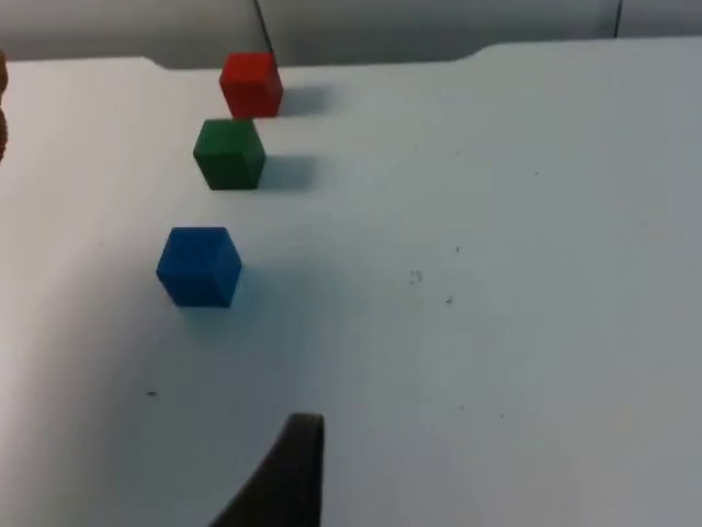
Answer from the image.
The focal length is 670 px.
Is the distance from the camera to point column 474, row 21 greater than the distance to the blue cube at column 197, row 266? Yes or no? yes
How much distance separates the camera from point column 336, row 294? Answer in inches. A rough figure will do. 22
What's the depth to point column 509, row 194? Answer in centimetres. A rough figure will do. 61
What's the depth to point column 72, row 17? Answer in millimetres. 872
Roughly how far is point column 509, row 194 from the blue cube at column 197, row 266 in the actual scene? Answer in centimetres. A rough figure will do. 28
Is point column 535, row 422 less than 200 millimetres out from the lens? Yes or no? no
